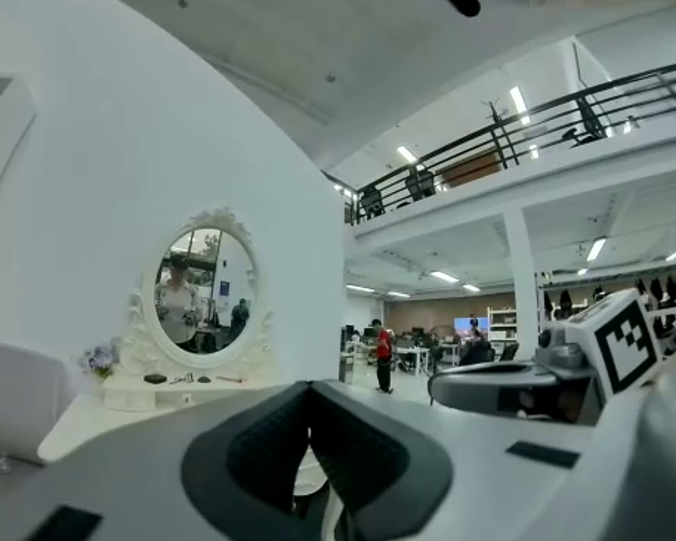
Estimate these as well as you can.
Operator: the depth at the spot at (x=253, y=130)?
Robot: Its depth is about 110.8 cm.
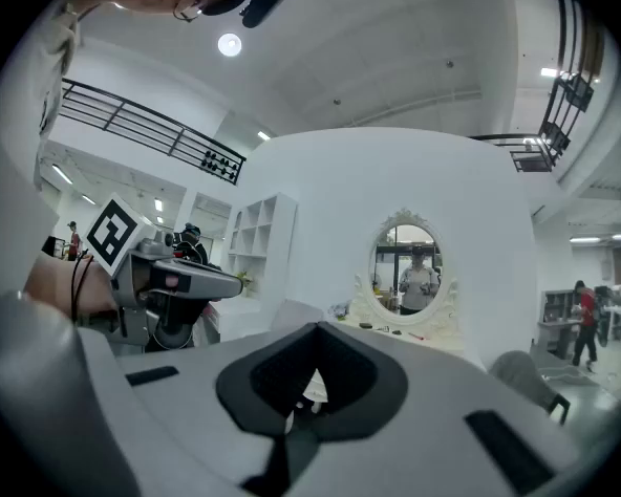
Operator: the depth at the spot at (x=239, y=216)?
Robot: Its depth is about 205.7 cm.
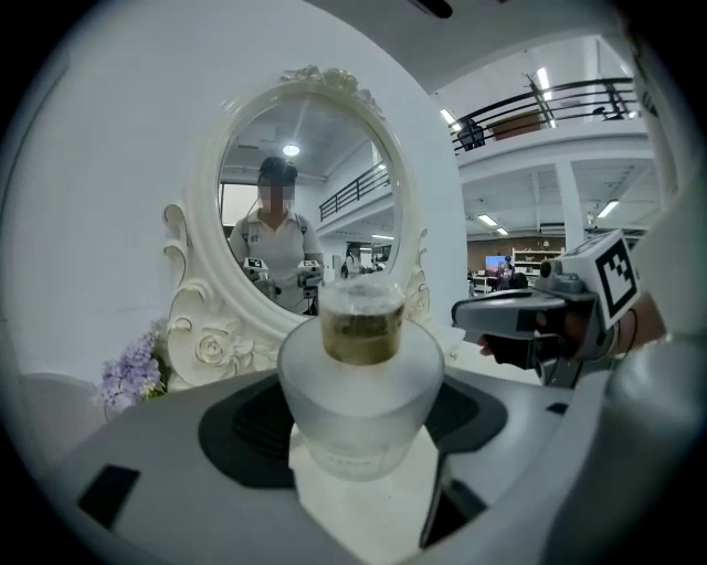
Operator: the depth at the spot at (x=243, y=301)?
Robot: Its depth is about 22.8 cm.
